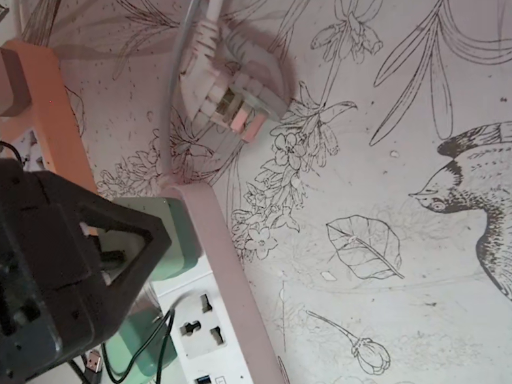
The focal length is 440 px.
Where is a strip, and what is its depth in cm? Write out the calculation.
Location: (232, 280)
Opposite edges: (172, 331), (255, 302)
Span in the image = sqrt((255 - 172)**2 + (331 - 302)**2) = 88 px
True span ~ 5.6 cm
Distance = focal length * true span / span in the image = 440 * 5.6 / 88 = 28.0 cm
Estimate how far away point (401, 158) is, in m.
0.235
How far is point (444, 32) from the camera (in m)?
0.218
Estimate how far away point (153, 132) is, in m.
0.312
